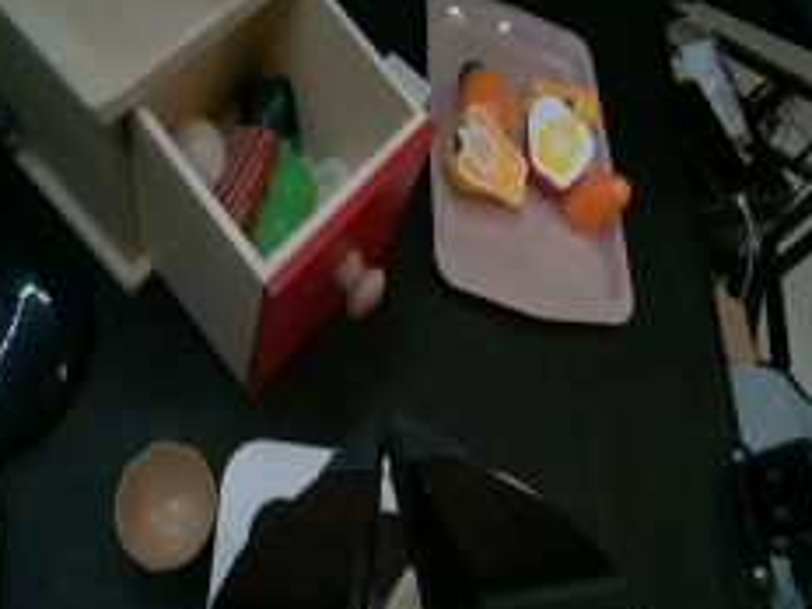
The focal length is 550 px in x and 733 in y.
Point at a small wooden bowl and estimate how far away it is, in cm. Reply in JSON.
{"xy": [166, 502], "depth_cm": 25.1}
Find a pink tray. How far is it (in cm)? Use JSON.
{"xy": [533, 260], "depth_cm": 38.6}
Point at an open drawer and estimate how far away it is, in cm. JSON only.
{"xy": [271, 180], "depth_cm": 29.8}
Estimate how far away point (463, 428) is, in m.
0.325
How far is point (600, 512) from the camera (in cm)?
33.1
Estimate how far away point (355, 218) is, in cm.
24.7
